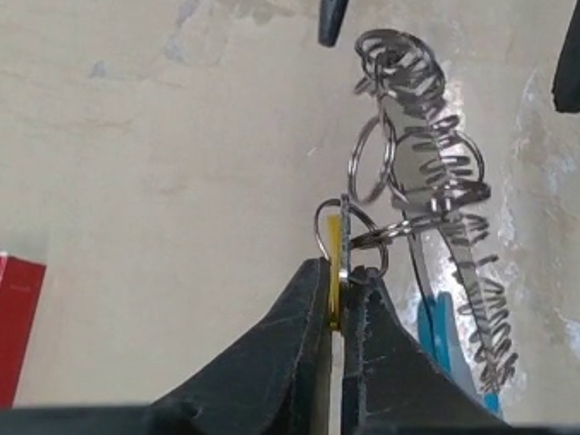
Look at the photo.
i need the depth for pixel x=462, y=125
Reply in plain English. Looks like 46.5 cm.
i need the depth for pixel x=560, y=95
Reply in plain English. Looks like 16.9 cm.
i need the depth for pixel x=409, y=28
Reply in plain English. Looks like 49.5 cm.
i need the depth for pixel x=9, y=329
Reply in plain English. Looks like 53.5 cm.
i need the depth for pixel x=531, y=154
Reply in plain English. Looks like 44.2 cm.
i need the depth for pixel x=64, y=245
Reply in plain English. Looks like 56.1 cm.
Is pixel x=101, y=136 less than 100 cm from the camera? Yes
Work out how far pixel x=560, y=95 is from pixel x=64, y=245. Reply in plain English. Best guess: 46.8 cm.
